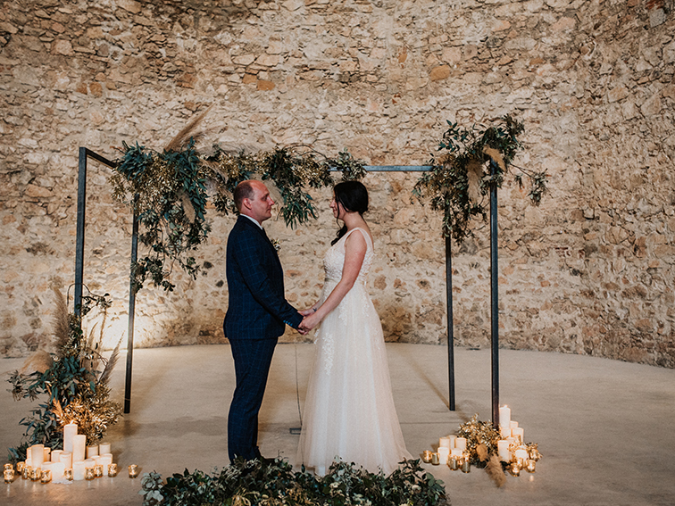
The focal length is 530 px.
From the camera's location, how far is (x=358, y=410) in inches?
116

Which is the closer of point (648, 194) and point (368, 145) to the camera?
point (648, 194)

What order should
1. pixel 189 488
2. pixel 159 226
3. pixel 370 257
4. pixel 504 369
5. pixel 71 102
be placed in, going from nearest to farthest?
pixel 189 488 → pixel 370 257 → pixel 159 226 → pixel 504 369 → pixel 71 102

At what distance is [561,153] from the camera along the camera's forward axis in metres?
7.59

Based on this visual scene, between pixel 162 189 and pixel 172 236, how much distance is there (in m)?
0.35

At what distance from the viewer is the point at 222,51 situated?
322 inches

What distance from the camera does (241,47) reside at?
27.0 feet

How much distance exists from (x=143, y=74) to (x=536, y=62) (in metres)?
5.70

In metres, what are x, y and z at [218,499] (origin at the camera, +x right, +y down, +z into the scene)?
(-0.55, 1.14, 2.47)

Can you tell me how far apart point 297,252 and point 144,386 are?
3.64 m

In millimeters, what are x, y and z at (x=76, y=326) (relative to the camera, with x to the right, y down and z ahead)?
(-1639, 460, 3336)

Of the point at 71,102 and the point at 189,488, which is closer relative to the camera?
the point at 189,488

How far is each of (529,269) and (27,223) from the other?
6936 mm

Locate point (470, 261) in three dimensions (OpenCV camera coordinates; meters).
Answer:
(1.99, 0.12, 8.00)

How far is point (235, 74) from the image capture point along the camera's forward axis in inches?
324

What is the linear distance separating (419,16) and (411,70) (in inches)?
33.0

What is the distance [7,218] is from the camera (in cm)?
686

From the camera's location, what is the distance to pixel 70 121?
290 inches

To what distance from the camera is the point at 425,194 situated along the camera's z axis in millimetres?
4436

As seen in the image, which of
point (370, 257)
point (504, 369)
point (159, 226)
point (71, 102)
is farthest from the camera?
point (71, 102)

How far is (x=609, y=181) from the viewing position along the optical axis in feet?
23.1

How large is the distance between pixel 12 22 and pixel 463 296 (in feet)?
23.6

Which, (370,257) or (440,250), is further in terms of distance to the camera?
(440,250)
